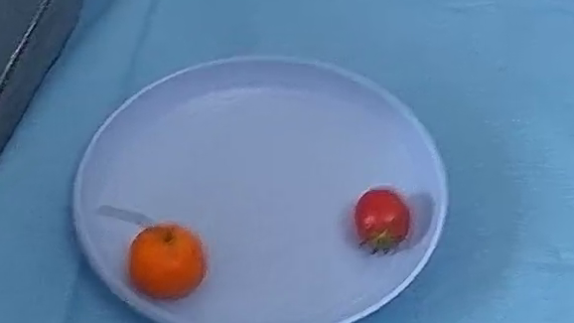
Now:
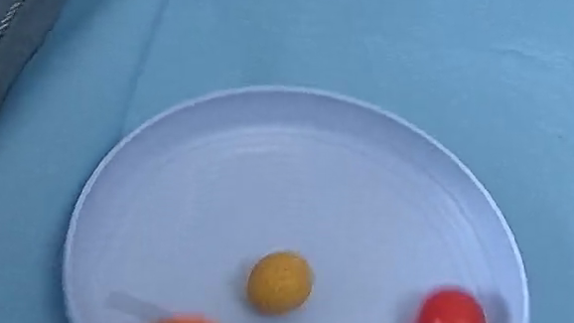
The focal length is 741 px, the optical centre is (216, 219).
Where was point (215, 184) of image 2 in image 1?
[194, 135]
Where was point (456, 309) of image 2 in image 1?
[385, 205]
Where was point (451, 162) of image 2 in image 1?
[381, 95]
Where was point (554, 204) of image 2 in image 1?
[487, 123]
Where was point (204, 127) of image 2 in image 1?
[182, 95]
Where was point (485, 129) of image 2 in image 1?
[424, 72]
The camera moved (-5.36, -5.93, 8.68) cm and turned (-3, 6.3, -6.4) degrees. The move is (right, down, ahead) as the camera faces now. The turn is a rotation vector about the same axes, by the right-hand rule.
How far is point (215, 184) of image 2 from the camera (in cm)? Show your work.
Same point in image 1: (194, 135)
Lens distortion: small
Corrected for the turn = (194, 135) rotated by (3, -6.3, 6.4) degrees = (123, 88)
Shift in y = 88 − 184 = -96 px
Pixels from centre = 88 − 219 = -131 px
Depth = (focal length × move down − pixels from centre × move ahead) ÷ shift = (741 × (-5.93) − (-131) × 8.68) ÷ (-96) = (-4394.13 − (-1137.08)) ÷ (-96) = -3257.05 ÷ (-96) = 33.9 cm
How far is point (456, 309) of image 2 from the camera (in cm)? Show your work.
Same point in image 1: (385, 205)
Lens distortion: too large to triangulate
Estimated depth ≈ 29.7 cm
